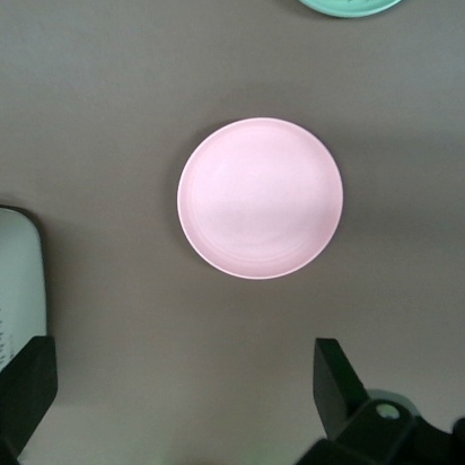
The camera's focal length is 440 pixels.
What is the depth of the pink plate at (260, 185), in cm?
53.9
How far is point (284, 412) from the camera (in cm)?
63.1
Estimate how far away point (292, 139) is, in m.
0.530
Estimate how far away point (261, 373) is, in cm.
61.5
